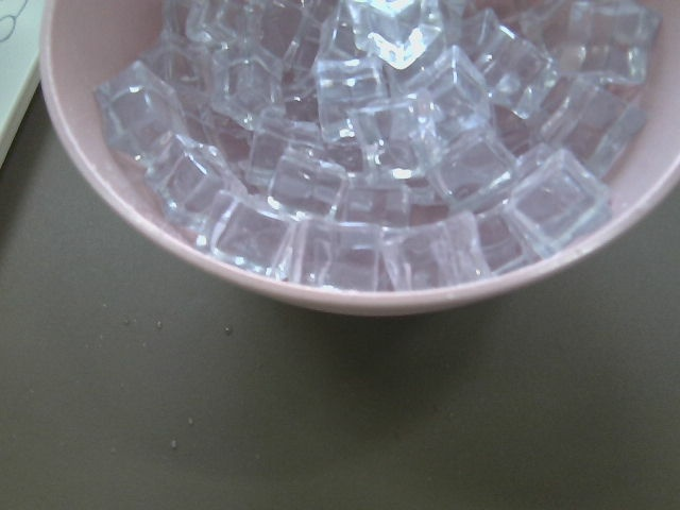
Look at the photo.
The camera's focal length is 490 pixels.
point (407, 415) distance to camera:
8 in
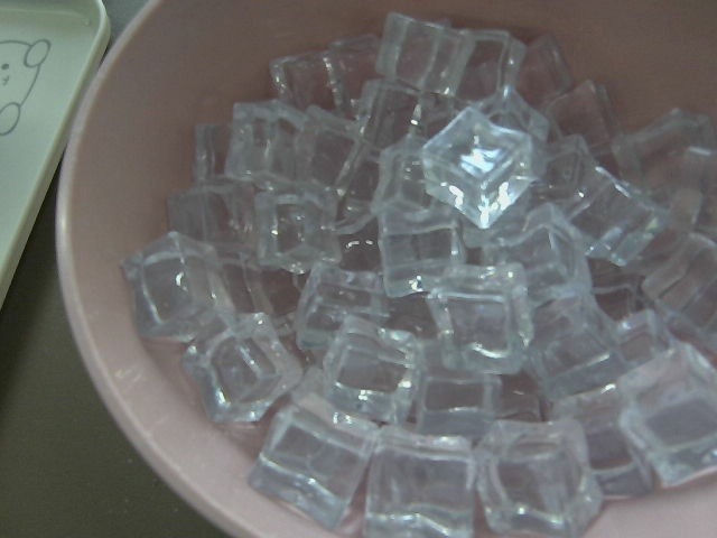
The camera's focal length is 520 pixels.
point (440, 94) distance to camera:
7 in
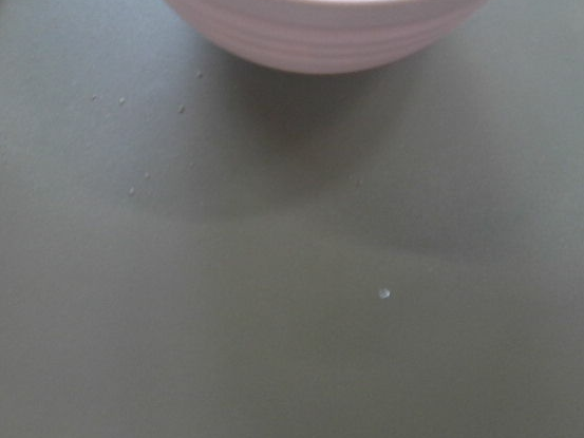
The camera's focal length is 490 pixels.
point (436, 263) distance to camera:
9 in
